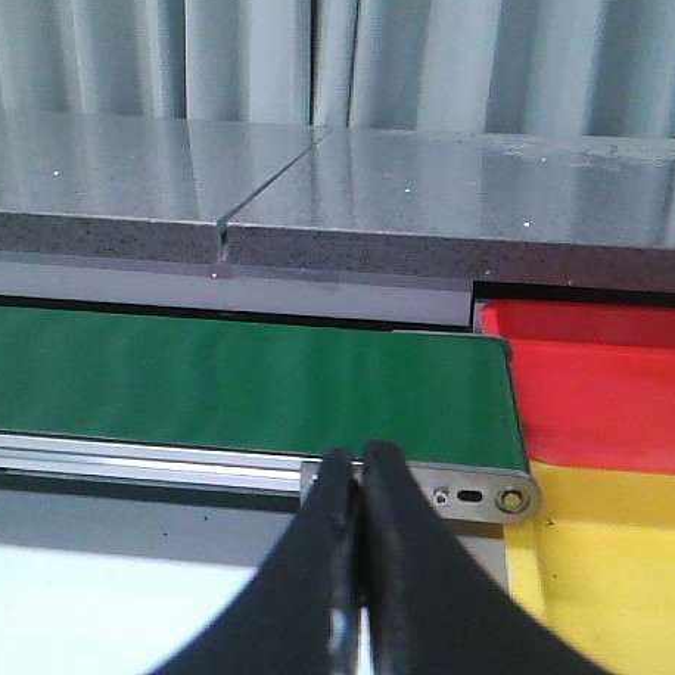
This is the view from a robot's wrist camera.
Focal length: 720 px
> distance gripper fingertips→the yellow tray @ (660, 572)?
About 31.8cm.
